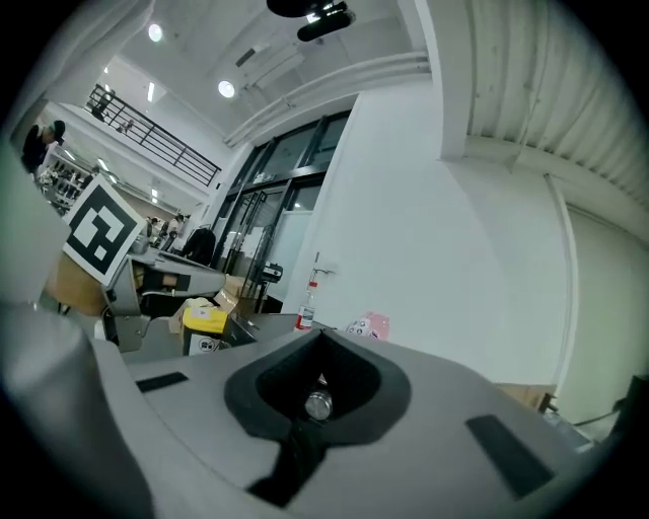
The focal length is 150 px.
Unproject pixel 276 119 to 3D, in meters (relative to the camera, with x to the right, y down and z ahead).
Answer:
(-1.260, -3.523, 3.050)

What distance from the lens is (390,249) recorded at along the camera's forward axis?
3.408 ft

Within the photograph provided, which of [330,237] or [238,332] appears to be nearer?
[238,332]

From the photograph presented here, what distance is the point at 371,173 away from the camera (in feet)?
4.263

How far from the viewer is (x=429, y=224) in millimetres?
950

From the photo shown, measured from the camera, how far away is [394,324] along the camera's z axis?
0.889 m

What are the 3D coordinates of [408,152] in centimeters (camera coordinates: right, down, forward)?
(77.5, -97.4, 117.4)

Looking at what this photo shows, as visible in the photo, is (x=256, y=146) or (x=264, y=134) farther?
(x=256, y=146)

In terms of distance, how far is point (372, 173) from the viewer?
4.242 feet

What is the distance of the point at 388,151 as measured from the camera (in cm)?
127.7

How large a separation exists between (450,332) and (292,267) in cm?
163.3

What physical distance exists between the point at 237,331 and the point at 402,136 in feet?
6.668

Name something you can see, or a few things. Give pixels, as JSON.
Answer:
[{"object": "dial", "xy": [318, 405]}]

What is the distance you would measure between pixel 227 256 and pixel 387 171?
278.2 cm

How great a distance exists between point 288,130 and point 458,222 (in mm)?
4205

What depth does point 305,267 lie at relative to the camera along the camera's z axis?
132.6cm

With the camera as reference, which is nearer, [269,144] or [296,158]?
[296,158]

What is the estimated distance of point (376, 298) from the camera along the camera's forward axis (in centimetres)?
99.4
